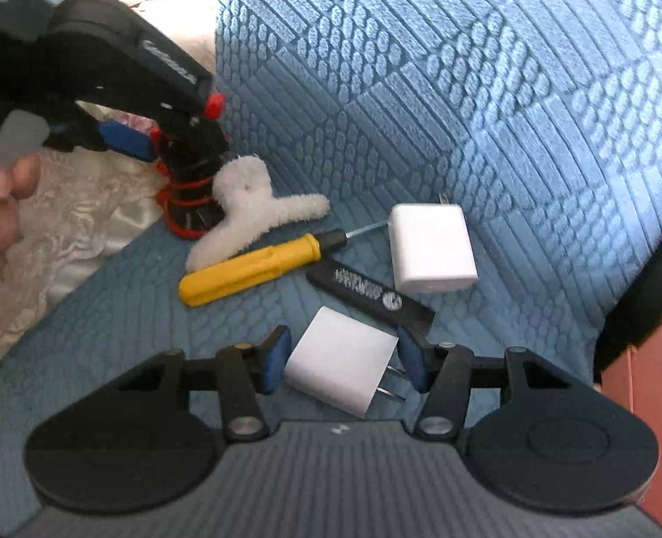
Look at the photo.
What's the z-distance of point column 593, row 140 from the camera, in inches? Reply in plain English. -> 5 inches or so.
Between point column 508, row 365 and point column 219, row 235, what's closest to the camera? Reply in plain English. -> Point column 508, row 365 is closest.
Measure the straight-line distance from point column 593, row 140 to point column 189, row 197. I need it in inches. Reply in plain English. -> I get 10 inches.
